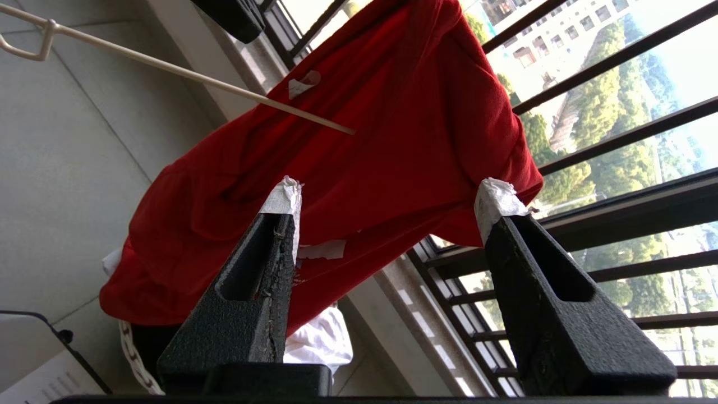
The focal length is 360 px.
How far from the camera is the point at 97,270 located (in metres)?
0.796

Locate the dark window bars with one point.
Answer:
(618,202)

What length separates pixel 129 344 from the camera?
20.43 inches

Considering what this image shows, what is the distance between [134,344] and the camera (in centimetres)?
49.9

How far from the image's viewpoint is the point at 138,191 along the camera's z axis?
0.909 m

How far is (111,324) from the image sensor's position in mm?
774
